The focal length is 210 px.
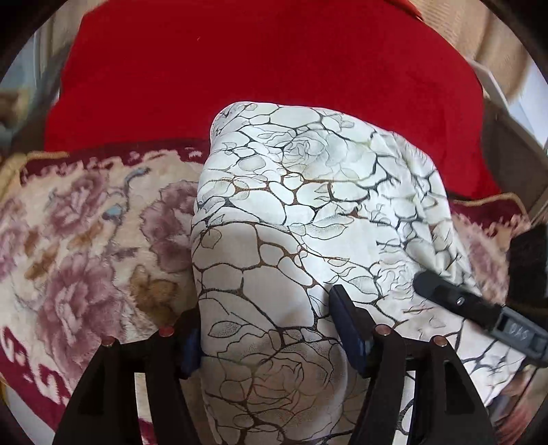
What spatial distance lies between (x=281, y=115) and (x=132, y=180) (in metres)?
0.196

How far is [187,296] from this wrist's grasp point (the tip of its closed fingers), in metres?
0.072

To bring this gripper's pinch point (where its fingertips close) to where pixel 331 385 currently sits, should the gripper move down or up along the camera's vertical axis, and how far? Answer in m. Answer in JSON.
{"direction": "down", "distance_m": 0.037}

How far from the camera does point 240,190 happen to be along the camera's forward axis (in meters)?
0.129

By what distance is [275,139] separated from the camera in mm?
154

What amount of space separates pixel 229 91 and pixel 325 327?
38.8 cm

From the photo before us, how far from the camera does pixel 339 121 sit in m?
0.153

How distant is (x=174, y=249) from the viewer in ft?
0.566

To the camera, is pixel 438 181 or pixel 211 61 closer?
pixel 438 181

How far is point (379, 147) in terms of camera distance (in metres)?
0.152

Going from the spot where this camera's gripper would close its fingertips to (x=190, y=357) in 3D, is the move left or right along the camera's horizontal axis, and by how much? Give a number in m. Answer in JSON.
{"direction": "left", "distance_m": 0.033}

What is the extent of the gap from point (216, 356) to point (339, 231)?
4.07 inches

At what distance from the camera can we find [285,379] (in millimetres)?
80

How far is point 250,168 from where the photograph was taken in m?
0.141

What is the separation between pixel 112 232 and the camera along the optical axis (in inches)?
6.50

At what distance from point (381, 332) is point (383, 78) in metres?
0.489

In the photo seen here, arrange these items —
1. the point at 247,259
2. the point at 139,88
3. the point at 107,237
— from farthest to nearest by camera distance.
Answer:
the point at 139,88 → the point at 107,237 → the point at 247,259

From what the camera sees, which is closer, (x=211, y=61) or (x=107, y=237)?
(x=107, y=237)

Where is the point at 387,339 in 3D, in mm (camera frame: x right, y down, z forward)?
(45, 41, 67)

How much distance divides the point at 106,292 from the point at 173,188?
13.3 cm

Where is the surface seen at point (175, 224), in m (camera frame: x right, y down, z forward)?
(-0.095, -0.011, 0.188)

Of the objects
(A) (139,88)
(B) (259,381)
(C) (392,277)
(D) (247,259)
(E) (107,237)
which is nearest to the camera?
(B) (259,381)

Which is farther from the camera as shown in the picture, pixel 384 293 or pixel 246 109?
pixel 246 109

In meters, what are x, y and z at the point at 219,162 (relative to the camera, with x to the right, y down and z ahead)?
(-0.040, -0.055, 0.148)

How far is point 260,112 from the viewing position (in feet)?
0.549

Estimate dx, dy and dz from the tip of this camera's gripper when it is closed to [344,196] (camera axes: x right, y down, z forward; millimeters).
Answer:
(51, -62, 12)

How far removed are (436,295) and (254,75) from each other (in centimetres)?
41.7
